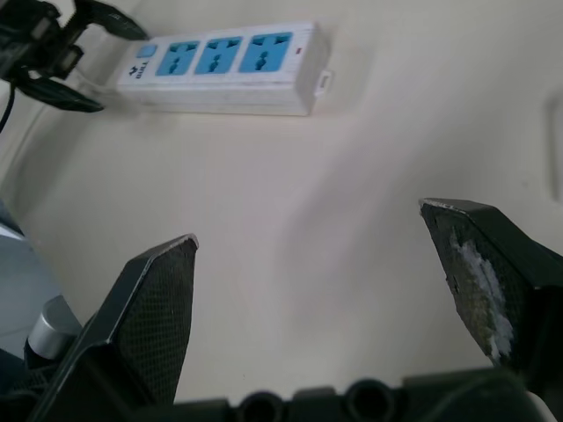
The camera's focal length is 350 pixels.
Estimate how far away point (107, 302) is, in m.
0.066
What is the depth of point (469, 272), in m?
0.077
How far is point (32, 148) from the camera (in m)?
0.384
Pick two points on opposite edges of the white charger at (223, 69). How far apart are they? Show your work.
True span ≈ 6.3 cm
Edges: (223, 30), (223, 112)
Span in pixels = 112 - 30 = 82 px
